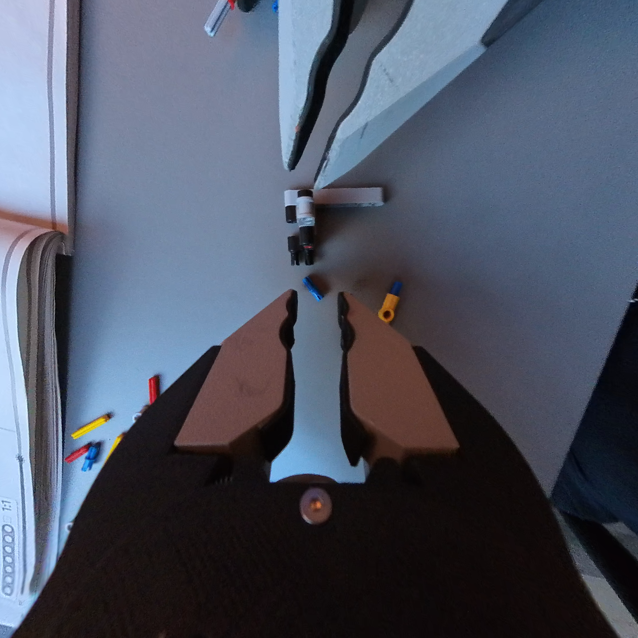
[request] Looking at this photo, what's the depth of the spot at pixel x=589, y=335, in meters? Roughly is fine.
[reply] 0.17 m
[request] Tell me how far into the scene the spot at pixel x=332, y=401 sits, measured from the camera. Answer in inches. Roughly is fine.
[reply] 7 in
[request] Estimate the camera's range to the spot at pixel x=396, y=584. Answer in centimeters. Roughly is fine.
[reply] 4 cm
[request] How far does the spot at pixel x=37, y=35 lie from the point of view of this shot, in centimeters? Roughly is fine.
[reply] 13 cm
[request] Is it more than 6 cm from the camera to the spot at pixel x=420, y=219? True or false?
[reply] True
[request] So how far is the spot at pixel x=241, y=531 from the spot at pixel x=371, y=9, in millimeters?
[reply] 223 mm
